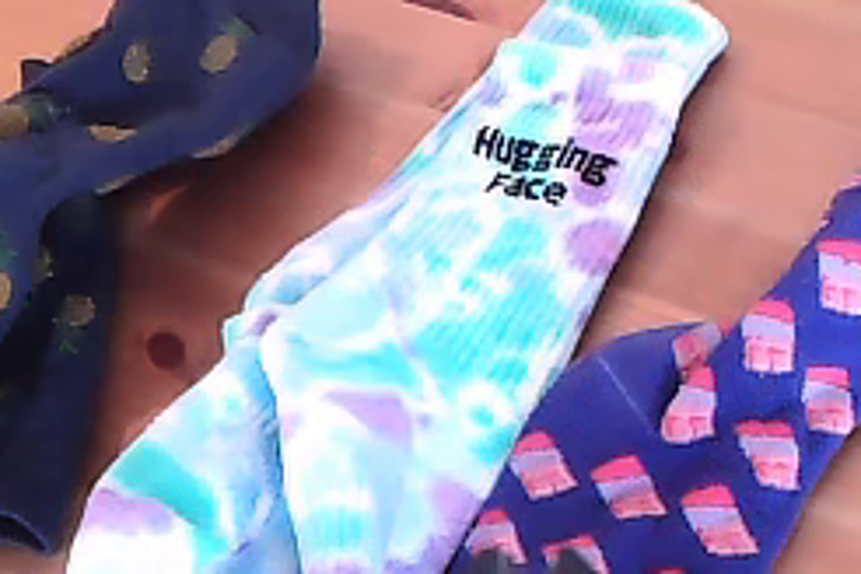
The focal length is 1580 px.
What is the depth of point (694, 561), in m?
0.434
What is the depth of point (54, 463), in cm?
48.9
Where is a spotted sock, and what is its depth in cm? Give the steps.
Pixel: (670, 460)
Endpoints: (526, 426), (771, 569)
Span in the image = sqrt((771 - 526)^2 + (569 - 426)^2) = 284 px
True span ≈ 8.3 cm
Distance = focal length * true span / span in the image = 1580 * 8.3 / 284 = 46.2 cm
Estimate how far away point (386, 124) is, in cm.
57.8
